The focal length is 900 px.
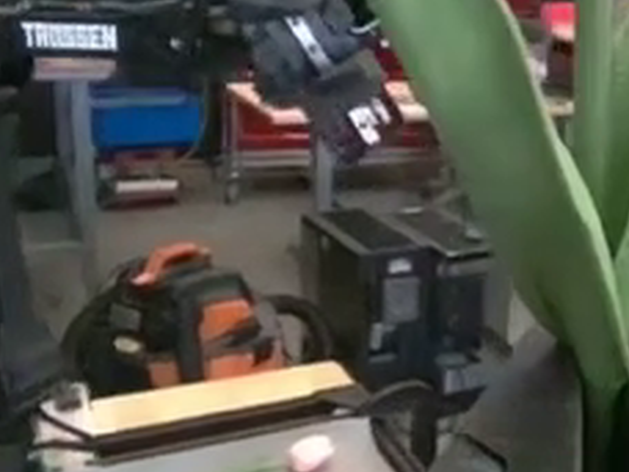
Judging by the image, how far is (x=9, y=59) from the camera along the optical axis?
0.789 m

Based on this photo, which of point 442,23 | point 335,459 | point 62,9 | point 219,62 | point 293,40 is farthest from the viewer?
point 335,459

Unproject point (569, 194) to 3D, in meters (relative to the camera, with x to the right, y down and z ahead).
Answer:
(0.024, -0.004, 0.083)

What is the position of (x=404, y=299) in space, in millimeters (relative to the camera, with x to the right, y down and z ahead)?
(268, 184, 2626)

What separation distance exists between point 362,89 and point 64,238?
315.2cm

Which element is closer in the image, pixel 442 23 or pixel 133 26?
pixel 442 23

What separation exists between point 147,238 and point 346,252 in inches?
61.33

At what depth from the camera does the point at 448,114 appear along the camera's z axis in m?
0.089

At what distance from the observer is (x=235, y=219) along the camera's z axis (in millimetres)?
4232

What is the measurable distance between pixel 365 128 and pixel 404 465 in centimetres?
46.5

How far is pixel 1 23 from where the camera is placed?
779 mm

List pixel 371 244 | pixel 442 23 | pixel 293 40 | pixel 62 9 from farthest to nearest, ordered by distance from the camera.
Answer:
pixel 371 244
pixel 62 9
pixel 293 40
pixel 442 23

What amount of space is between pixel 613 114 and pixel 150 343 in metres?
2.142

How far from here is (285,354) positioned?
246.4 cm

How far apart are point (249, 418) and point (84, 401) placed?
18.6cm

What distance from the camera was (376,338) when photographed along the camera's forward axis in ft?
8.628

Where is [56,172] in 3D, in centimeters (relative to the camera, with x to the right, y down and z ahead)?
(-96.1, -25.0, 374.5)

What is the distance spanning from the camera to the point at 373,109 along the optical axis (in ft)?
1.991

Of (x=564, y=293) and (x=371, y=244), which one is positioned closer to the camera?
(x=564, y=293)

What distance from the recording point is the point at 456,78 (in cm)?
8.7

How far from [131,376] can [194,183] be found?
249.0cm

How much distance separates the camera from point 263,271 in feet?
12.071

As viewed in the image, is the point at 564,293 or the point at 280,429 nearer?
the point at 564,293
